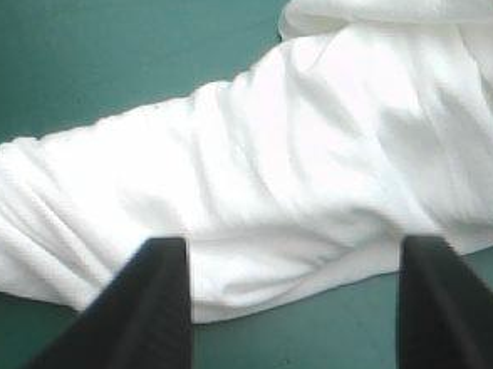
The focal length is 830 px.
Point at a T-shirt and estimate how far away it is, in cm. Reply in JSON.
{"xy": [401, 119], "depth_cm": 32.5}
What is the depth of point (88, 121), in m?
0.377
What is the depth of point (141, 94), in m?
0.381
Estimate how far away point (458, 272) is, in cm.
10.3
